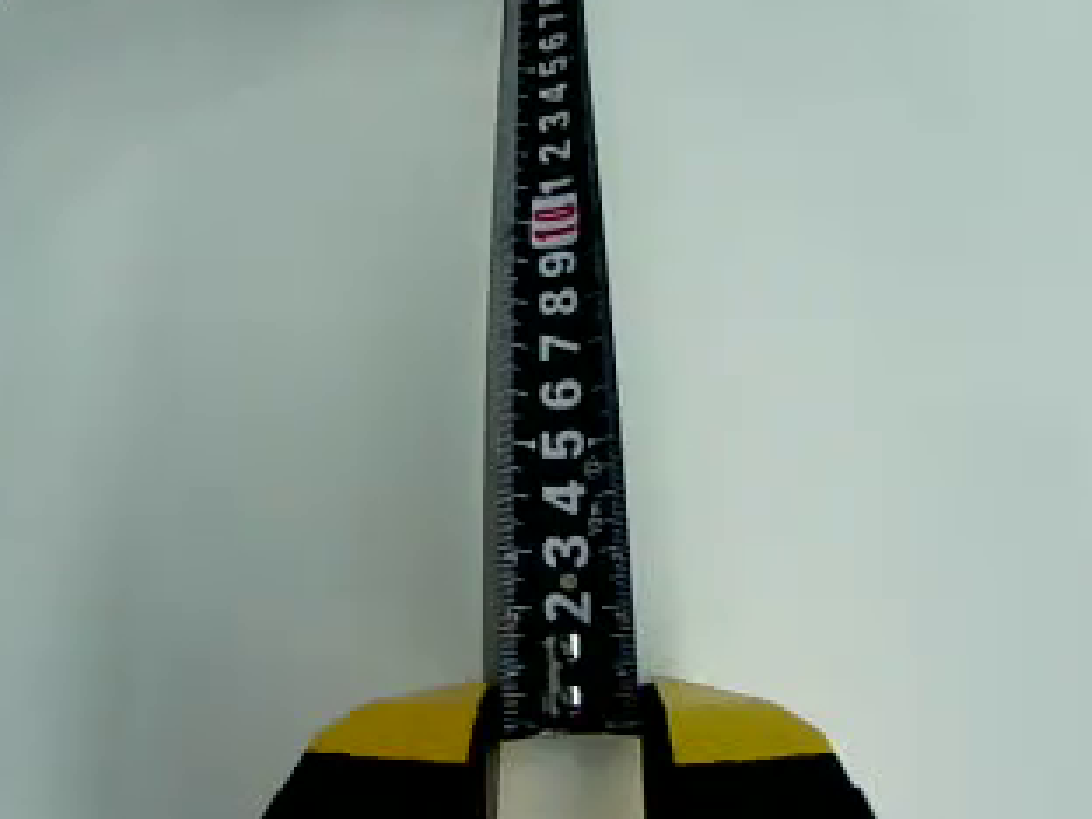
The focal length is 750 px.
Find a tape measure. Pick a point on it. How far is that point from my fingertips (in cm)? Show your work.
Where the fingertips would meet: at (568, 675), depth ≈ 12.5 cm
Tape measure: at (561, 579), depth ≈ 11.9 cm
Forward = object depth - fingertip depth = 11.9 - 12.5 = -0.6 cm
Right of the fingertips ≈ -0.2 cm
Down from the fingertips ≈ -2.1 cm
Distance = sqrt(forward^2 + right^2 + down^2) = sqrt((-0.6)^2 + (-0.2)^2 + (-2.1)^2) = 2.2 cm
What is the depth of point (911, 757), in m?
0.118
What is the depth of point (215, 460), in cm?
14.8
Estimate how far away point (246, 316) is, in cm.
16.3
